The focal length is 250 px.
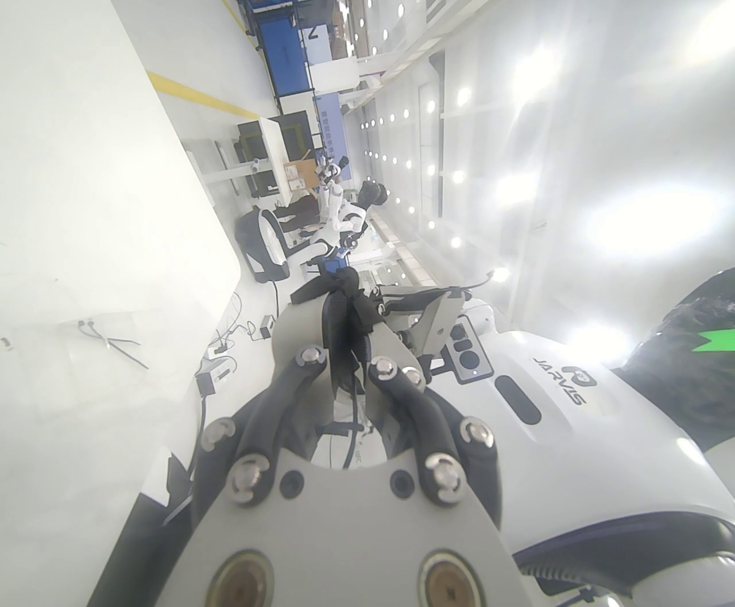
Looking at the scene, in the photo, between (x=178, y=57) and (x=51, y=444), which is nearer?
(x=51, y=444)

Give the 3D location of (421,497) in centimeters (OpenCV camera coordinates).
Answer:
(1.6, 4.5, 5.9)

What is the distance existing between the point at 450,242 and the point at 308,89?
4.157 meters

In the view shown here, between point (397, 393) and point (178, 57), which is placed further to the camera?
point (178, 57)

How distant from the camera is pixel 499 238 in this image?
4.232 meters

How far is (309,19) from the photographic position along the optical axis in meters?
4.490

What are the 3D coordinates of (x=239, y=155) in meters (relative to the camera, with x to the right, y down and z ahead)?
(-1.235, -1.582, 2.782)

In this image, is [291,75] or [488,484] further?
[291,75]

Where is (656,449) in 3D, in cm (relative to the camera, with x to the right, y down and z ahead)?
(31.4, 15.4, 26.6)

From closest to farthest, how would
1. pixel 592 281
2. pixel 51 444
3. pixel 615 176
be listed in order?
pixel 51 444, pixel 615 176, pixel 592 281

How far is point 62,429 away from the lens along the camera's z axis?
245 mm

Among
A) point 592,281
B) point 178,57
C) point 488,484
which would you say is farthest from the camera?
point 592,281

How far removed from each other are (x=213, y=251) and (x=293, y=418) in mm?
626

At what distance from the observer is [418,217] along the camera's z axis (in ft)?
20.407

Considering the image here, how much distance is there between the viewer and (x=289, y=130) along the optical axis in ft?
9.138

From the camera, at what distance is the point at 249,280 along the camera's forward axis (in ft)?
7.916

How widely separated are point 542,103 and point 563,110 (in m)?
0.301

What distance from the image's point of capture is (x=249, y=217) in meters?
2.276

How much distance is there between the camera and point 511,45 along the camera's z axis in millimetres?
3320

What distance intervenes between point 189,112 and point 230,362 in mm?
1943

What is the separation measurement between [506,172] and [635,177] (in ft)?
5.048

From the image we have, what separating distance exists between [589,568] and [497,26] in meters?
5.316

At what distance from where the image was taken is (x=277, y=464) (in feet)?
0.216
